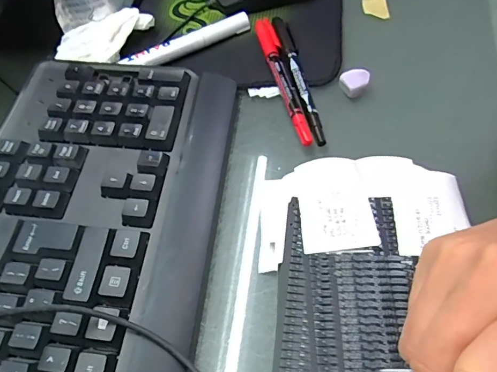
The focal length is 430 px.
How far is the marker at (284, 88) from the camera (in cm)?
33.5
